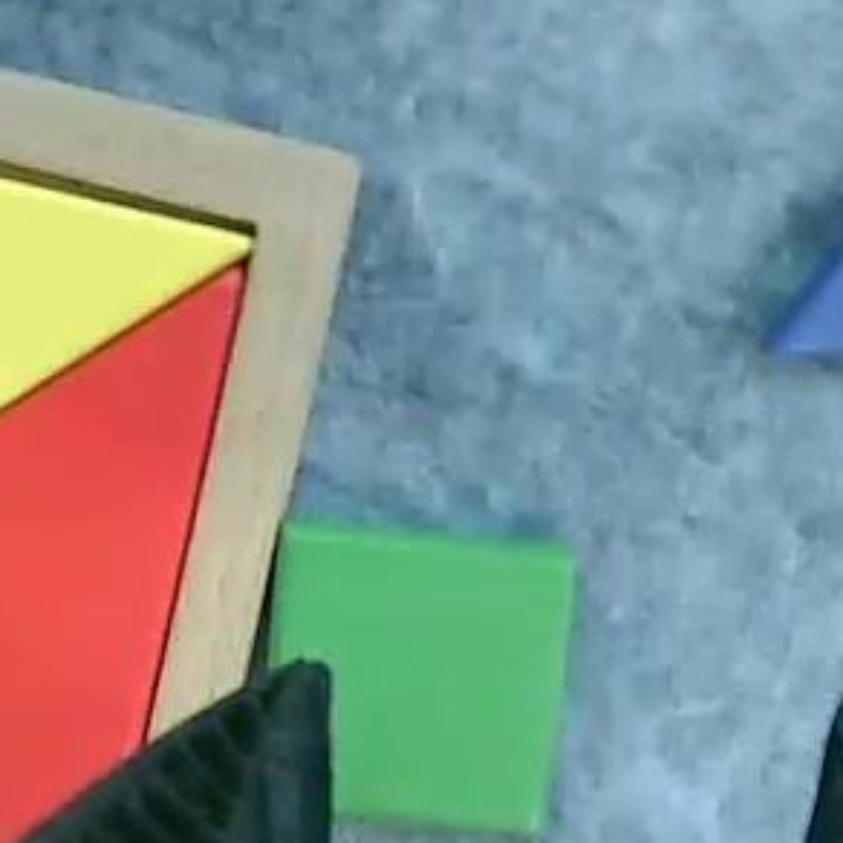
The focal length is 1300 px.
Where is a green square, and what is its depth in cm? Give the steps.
Location: (440, 630)
Edge pixels: (402, 818), (427, 536)
Apparent size = √((427 - 402)² + (818 - 536)²) = 283 px
Actual size ≈ 3.4 cm
Distance from the camera = focal length · actual size / apparent size = 1300 · 3.4 / 283 = 15.6 cm
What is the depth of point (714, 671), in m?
0.160
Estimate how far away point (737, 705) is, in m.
0.160
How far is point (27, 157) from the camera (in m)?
0.147
